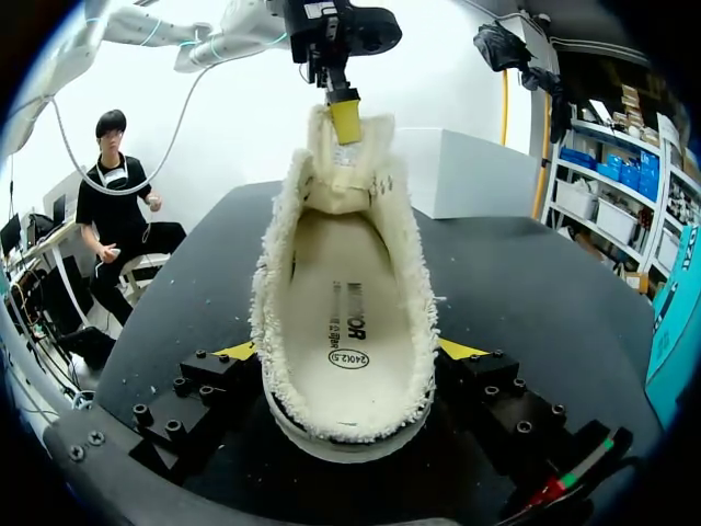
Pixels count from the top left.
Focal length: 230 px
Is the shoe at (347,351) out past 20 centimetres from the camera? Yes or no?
No.
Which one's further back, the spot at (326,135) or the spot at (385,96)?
The spot at (385,96).
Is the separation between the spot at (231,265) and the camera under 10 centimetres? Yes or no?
No.
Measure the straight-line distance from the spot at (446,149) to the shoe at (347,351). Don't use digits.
Thirty-one centimetres.
